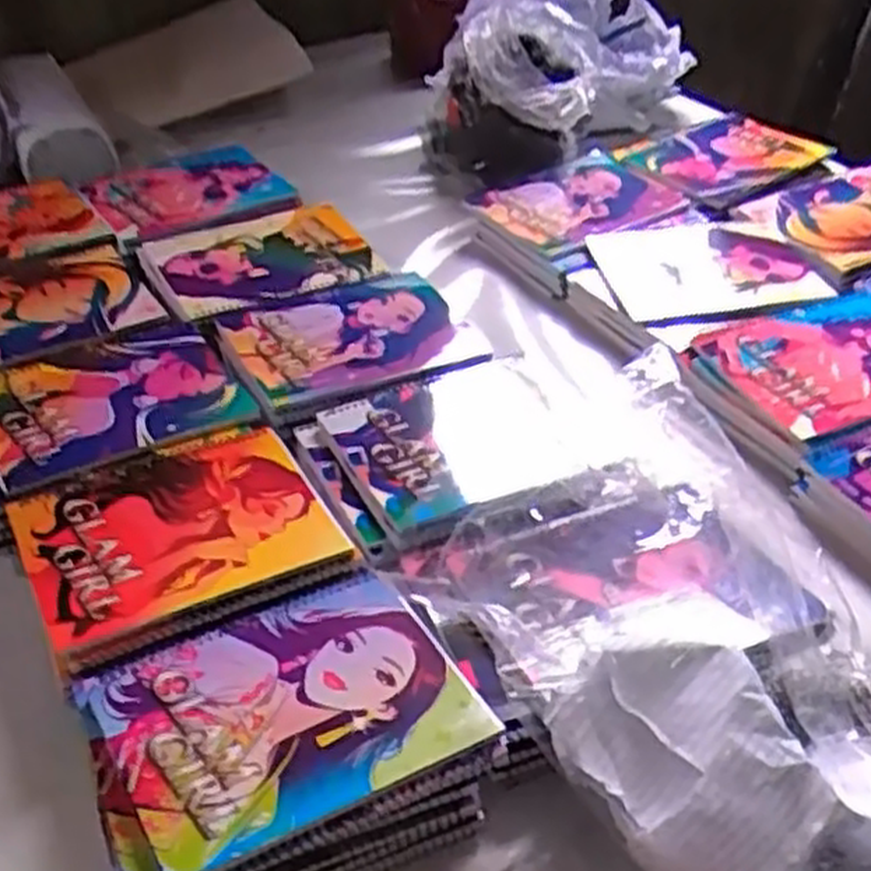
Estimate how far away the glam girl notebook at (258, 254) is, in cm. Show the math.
Endpoints: (152, 286), (363, 236)
Actual span ~ 20.6 cm
Apparent span = sqrt((363 - 152)**2 + (286 - 236)**2) = 217 px
Focal length ~ 970 px
Depth = focal length * actual span / apparent span = 970 * 20.6 / 217 = 92.1 cm
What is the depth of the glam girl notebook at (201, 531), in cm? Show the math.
Endpoints: (30, 588), (314, 487)
Actual span ~ 20.6 cm
Apparent span = sqrt((314 - 30)**2 + (588 - 487)**2) = 301 px
Depth = focal length * actual span / apparent span = 970 * 20.6 / 301 = 66.4 cm
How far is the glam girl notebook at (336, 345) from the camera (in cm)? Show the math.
Endpoints: (235, 372), (449, 309)
Actual span ~ 19.3 cm
Apparent span = sqrt((449 - 235)**2 + (372 - 309)**2) = 223 px
Depth = focal length * actual span / apparent span = 970 * 19.3 / 223 = 84.0 cm
